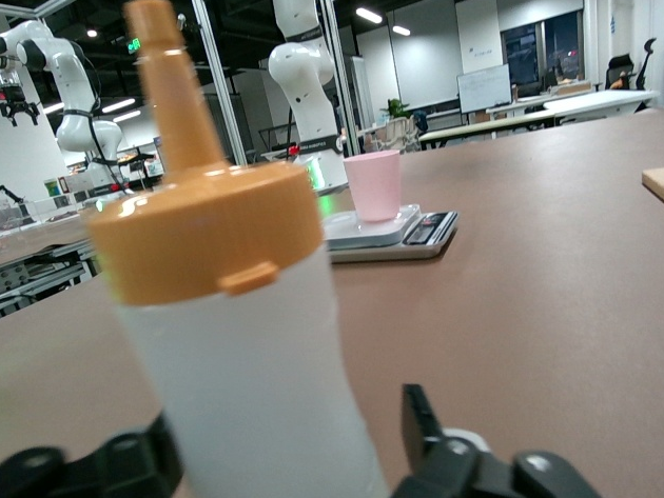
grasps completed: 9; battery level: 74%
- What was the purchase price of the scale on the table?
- The photo does not show its price.
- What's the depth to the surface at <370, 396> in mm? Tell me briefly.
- It's roughly 258 millimeters from the lens.
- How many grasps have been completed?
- 9 grasps
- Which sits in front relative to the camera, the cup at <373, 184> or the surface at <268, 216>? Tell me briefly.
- The surface at <268, 216> is closer to the camera.
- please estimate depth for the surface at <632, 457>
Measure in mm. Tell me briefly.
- The depth is 179 millimeters.
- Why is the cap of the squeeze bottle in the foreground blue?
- The cap is orange, not blue.
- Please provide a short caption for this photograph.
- Squeeze bottle before a robotics workspace
